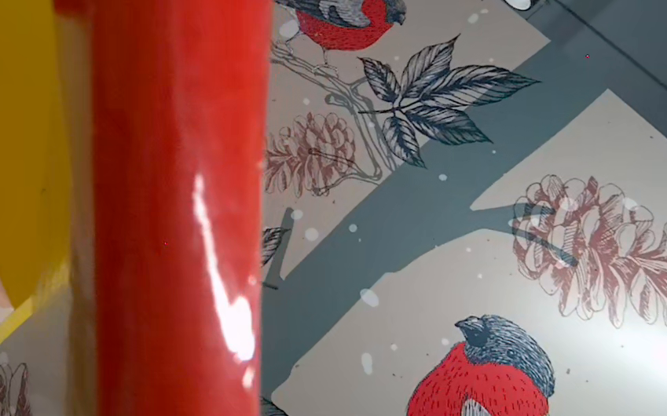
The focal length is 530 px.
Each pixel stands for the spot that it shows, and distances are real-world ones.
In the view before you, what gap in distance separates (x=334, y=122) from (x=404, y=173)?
112mm

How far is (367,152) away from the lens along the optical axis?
783 mm

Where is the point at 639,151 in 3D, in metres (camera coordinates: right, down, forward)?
(0.354, -0.076, 0.790)

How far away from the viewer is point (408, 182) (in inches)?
30.73

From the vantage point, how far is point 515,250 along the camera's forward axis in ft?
2.560

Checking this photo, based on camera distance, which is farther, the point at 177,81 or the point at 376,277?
the point at 376,277

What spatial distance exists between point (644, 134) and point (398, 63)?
0.294m

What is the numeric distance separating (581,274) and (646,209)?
105mm

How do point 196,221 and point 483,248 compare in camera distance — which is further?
point 483,248

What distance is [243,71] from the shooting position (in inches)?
2.20

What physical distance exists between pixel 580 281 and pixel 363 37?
1.281 ft

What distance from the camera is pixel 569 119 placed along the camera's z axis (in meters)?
0.790

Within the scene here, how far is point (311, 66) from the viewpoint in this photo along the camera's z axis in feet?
2.604

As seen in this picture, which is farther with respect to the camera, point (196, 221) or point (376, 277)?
point (376, 277)

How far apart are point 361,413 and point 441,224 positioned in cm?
24.8

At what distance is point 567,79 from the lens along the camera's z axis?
793 millimetres

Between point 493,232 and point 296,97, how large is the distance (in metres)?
0.300

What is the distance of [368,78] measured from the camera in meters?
0.792

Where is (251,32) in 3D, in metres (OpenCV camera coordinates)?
(-0.009, -0.018, 0.056)

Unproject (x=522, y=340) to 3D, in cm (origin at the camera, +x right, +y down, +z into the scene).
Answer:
(21.1, 14.1, 77.5)

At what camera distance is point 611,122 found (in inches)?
31.14
